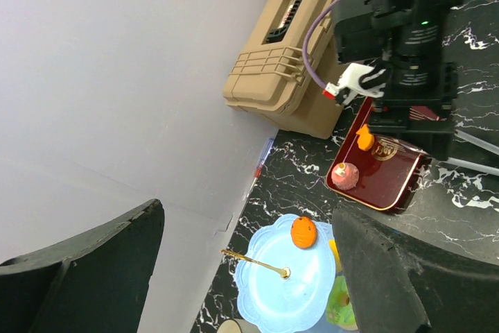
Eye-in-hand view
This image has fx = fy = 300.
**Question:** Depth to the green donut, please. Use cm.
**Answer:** ~39.3 cm

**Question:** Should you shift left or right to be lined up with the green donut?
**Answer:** right

